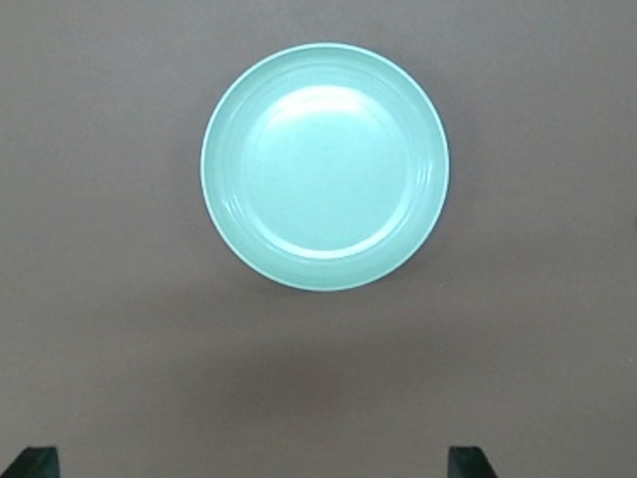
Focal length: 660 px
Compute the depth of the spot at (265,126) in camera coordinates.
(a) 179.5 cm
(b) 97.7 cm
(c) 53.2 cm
(c)
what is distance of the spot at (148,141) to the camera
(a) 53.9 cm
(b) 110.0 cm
(a)
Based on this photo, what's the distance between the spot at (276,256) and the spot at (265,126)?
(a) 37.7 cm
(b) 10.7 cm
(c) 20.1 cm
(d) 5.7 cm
(b)
